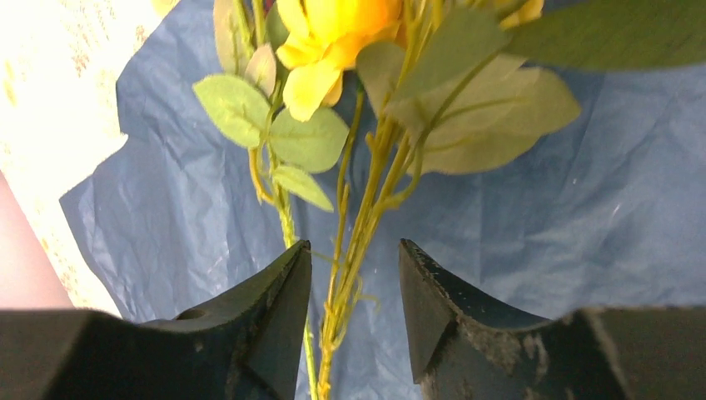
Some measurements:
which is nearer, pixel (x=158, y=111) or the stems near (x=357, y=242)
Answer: The stems near (x=357, y=242) is closest.
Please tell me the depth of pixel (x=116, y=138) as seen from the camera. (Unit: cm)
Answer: I'd estimate 31.5 centimetres.
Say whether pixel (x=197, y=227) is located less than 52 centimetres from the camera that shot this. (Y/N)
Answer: Y
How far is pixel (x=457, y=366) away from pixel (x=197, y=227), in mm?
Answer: roughly 228 millimetres
